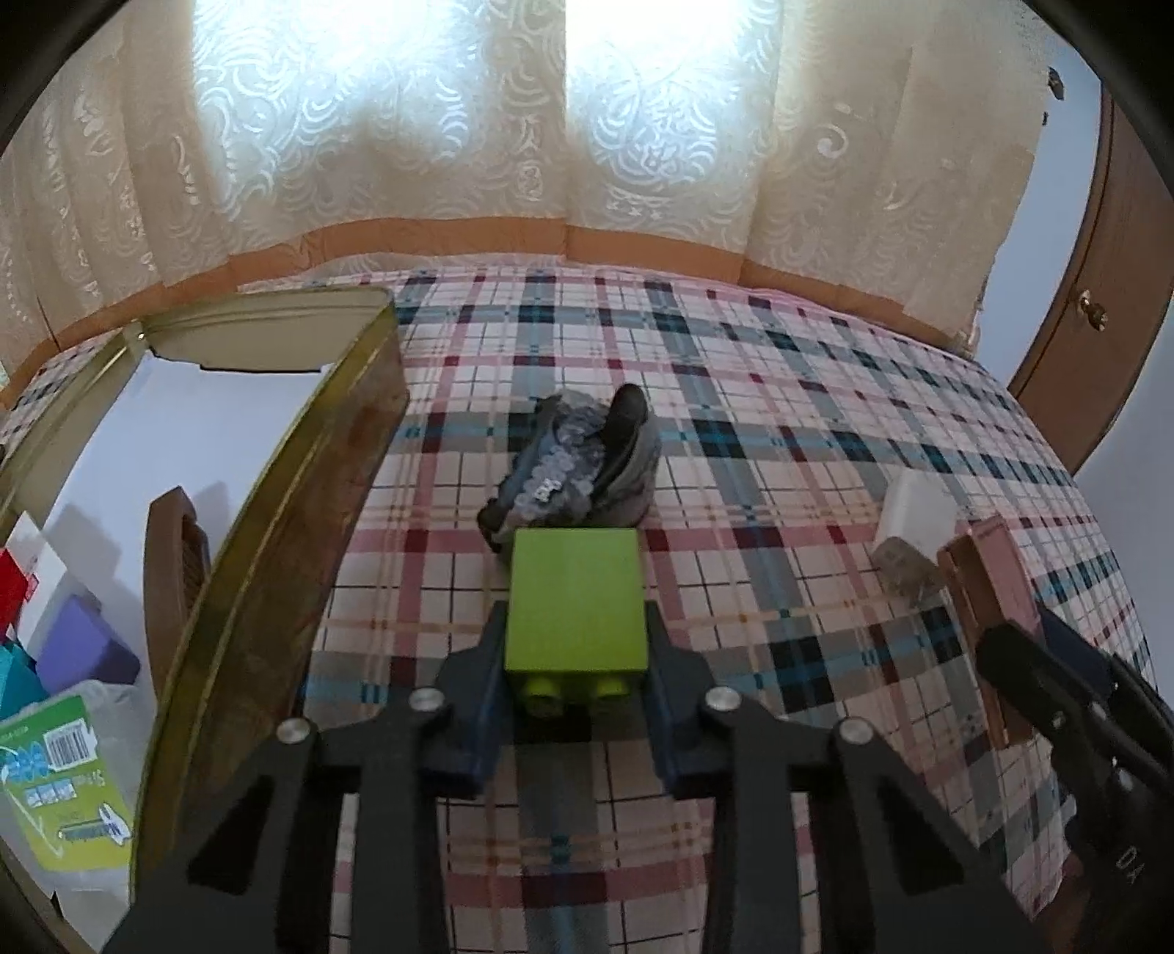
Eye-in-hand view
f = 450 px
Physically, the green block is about 4.3 cm in length.
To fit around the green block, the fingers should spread 3.0 cm.
